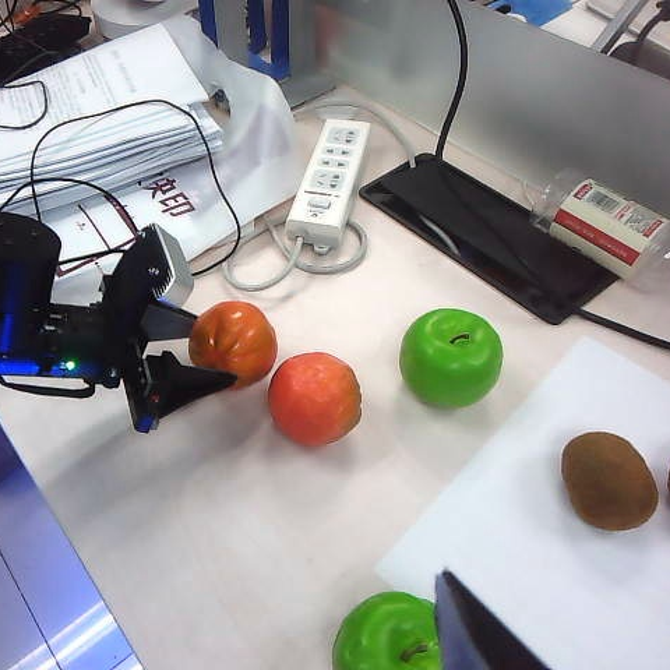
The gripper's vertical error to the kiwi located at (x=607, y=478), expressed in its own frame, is 23.7 centimetres down.
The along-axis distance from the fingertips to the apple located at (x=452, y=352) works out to 35.5 centimetres.
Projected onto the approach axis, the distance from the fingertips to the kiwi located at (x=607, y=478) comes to 27.0 centimetres.
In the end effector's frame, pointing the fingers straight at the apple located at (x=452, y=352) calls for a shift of 16.3 centimetres to the right and 19.0 centimetres down.
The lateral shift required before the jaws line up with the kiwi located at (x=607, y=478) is 25.6 centimetres to the right.
